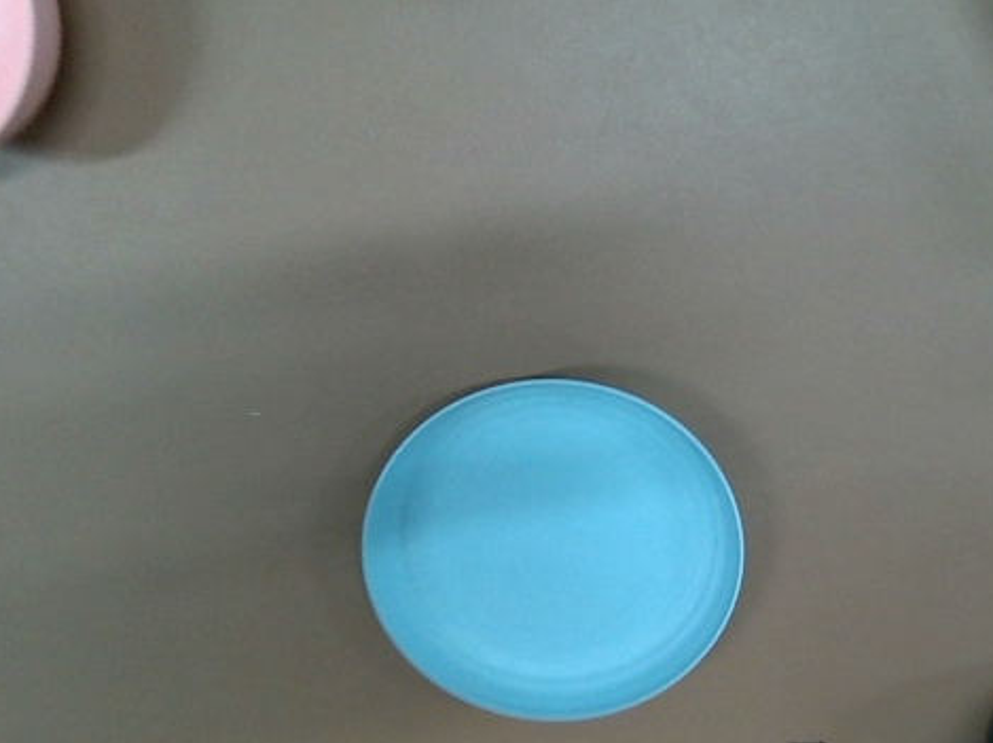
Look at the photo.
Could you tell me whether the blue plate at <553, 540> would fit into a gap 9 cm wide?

No

